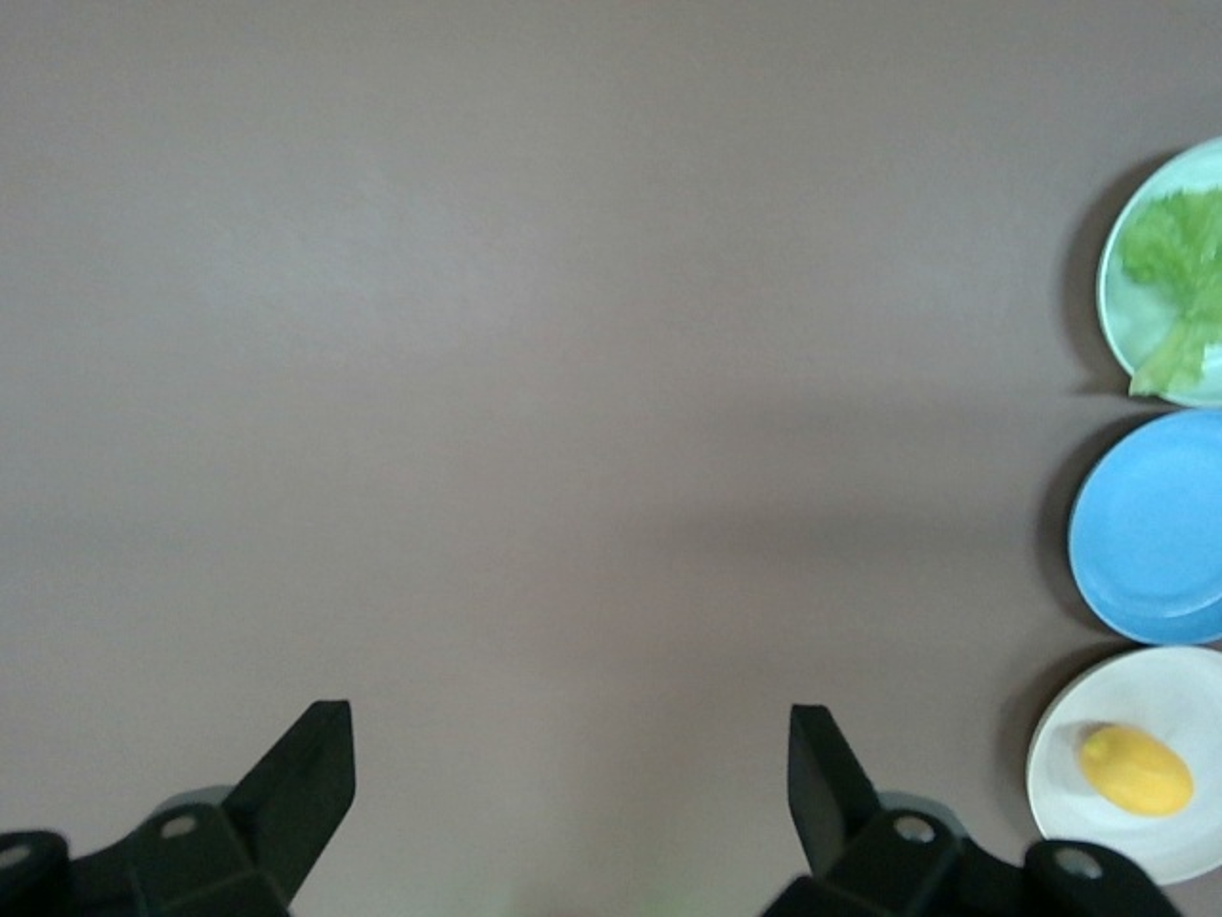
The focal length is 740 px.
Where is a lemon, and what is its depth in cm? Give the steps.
Position in the image: (1135, 767)
Endpoints: (1115, 803), (1157, 739)
Size in pixels = sqrt((1157 - 1115)**2 + (803 - 739)**2) = 77 px
Actual size ~ 6.5 cm
Distance = focal length * actual size / size in pixels = 740 * 6.5 / 77 = 62.5 cm
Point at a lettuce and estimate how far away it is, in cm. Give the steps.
Position in the image: (1184, 277)
Endpoints: (1169, 197), (1169, 392)
Size in pixels = 392 - 197 = 195 px
Actual size ~ 14.9 cm
Distance = focal length * actual size / size in pixels = 740 * 14.9 / 195 = 56.5 cm
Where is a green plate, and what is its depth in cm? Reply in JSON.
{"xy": [1127, 335], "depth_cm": 58.2}
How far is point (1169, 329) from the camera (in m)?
0.581
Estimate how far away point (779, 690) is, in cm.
64.5
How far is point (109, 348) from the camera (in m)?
0.584
